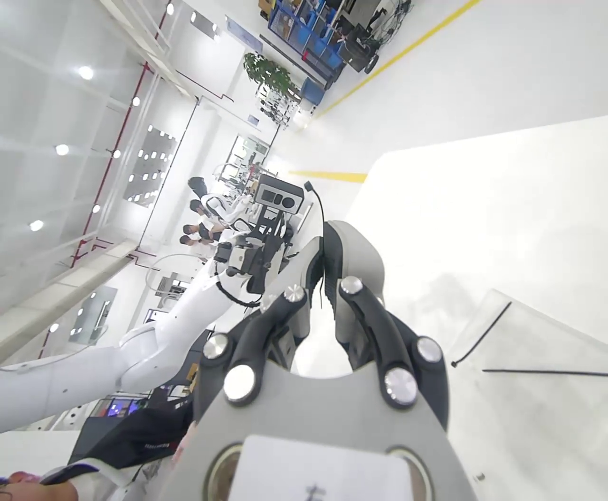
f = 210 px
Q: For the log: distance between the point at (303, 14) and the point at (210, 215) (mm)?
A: About 3891 mm.
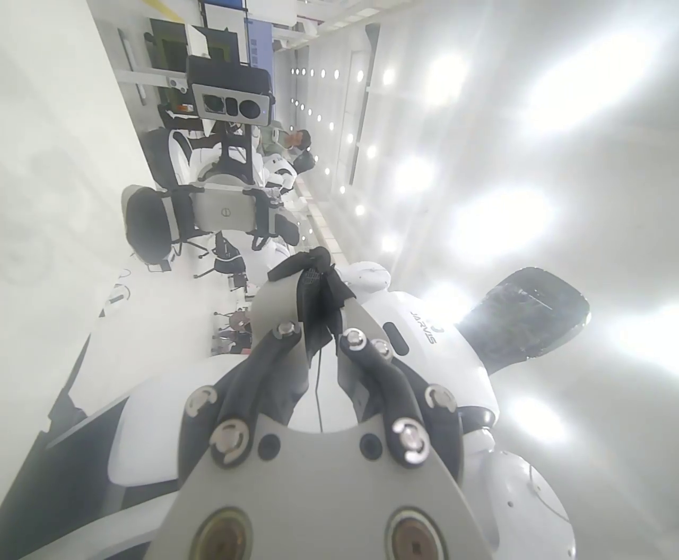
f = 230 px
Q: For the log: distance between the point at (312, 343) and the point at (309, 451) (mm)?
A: About 58 mm.
